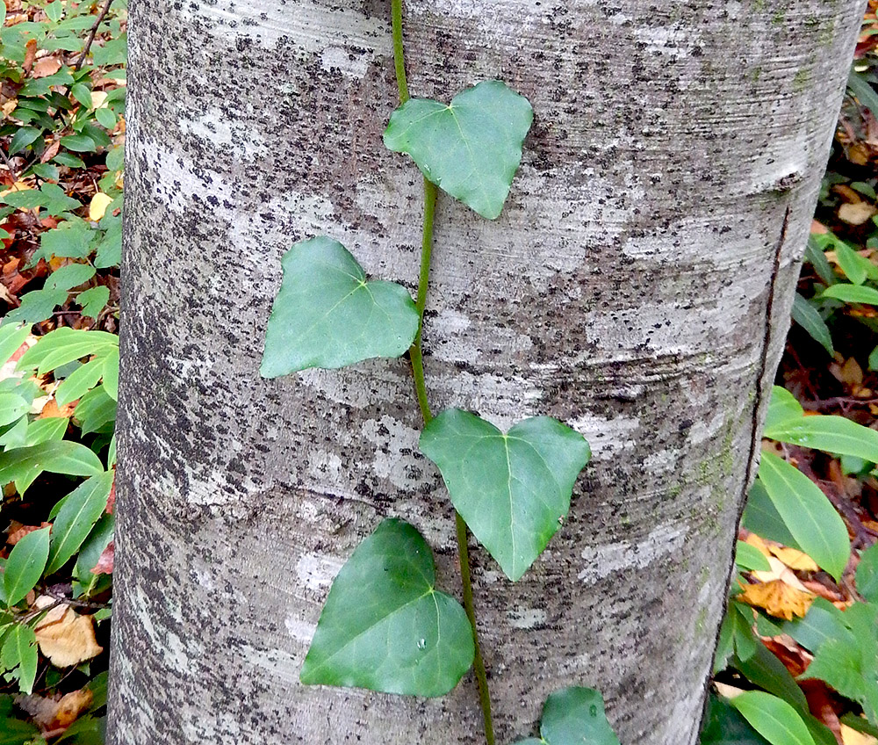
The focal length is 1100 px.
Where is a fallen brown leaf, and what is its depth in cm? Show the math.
Location: (65, 634)
Edges: (36, 600), (86, 659)
Size in pixels = sqrt((86 - 36)^2 + (659 - 600)^2) = 77 px
Physical size ≈ 6.1 cm
Depth = focal length * physical size / size in pixels = 1100 * 6.1 / 77 = 87.1 cm
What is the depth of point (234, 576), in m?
0.544
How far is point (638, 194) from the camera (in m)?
0.491
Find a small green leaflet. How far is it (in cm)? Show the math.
Location: (390, 622)
Edges: (386, 692), (395, 518)
Size in pixels = sqrt((395 - 386)^2 + (692 - 518)^2) = 174 px
Physical size ≈ 8.0 cm
Depth = focal length * physical size / size in pixels = 1100 * 8.0 / 174 = 50.6 cm
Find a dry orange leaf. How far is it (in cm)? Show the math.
Location: (777, 598)
Edges: (742, 592), (809, 604)
Size in pixels = sqrt((809 - 742)^2 + (604 - 592)^2) = 68 px
Physical size ≈ 5.3 cm
Depth = focal length * physical size / size in pixels = 1100 * 5.3 / 68 = 85.7 cm
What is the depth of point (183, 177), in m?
0.518
